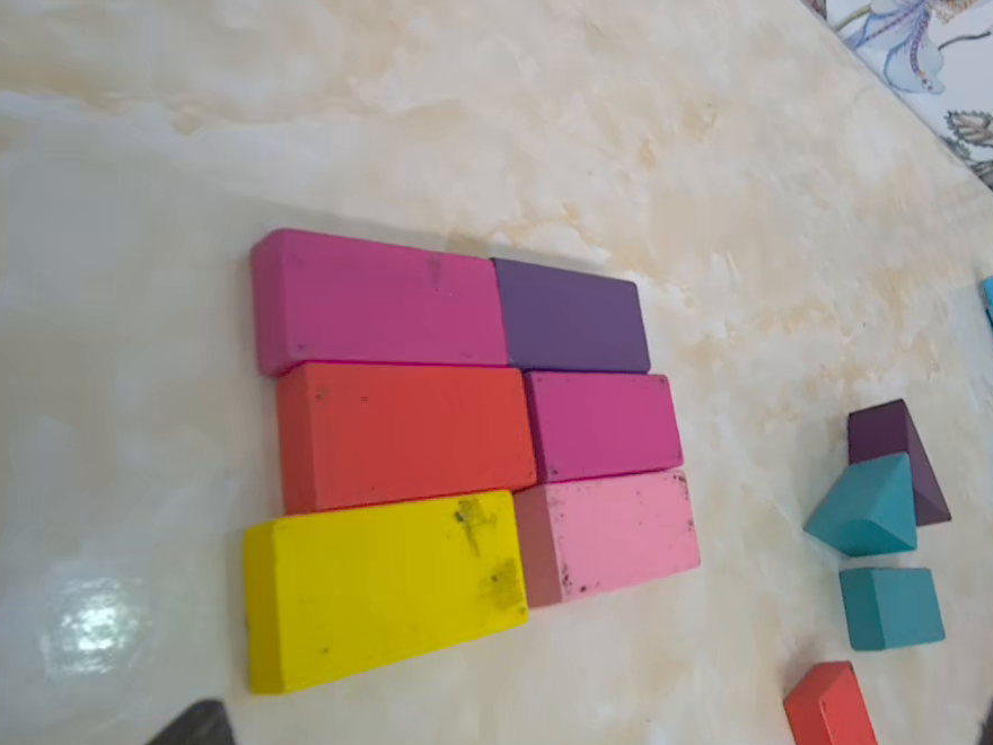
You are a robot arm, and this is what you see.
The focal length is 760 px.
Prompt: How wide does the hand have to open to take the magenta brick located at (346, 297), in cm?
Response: 3 centimetres

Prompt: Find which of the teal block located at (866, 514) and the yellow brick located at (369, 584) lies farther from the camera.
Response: the teal block

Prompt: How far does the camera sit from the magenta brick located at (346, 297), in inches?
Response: 7 inches

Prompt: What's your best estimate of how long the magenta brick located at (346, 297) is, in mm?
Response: 61 millimetres

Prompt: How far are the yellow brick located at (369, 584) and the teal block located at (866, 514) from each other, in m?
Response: 0.21 metres

